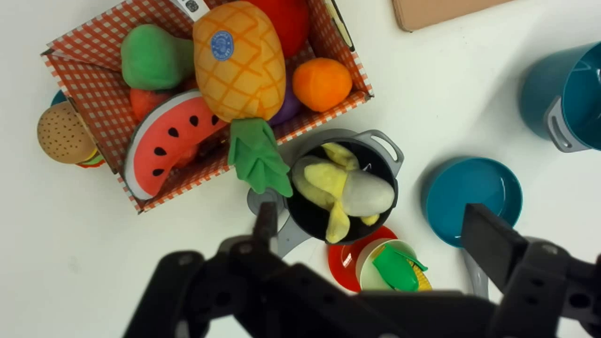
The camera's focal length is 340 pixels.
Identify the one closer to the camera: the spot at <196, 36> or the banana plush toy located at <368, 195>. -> The spot at <196, 36>.
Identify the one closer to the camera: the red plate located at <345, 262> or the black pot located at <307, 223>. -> The black pot.
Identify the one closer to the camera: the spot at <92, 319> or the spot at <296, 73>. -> The spot at <296, 73>.
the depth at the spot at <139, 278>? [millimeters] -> About 466 millimetres.
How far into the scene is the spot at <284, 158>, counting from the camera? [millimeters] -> About 432 millimetres.
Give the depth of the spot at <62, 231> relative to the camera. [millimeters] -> About 455 millimetres.
